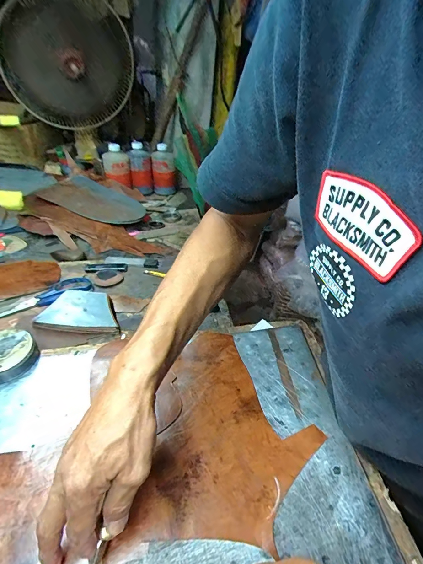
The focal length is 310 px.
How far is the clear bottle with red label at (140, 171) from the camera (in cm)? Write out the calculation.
Edge pixels: (137, 141), (145, 195)
Physical size ~ 17.6 cm
Size in the image = sqrt((145 - 137)**2 + (195 - 141)**2) = 55 px
Distance = focal length * physical size / size in the image = 310 * 17.6 / 55 = 99.2 cm
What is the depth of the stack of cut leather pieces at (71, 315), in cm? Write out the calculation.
Edge pixels: (32, 324), (119, 324)
Physical size ~ 14.7 cm
Size in the image = 119 - 32 = 87 px
Distance = focal length * physical size / size in the image = 310 * 14.7 / 87 = 52.4 cm
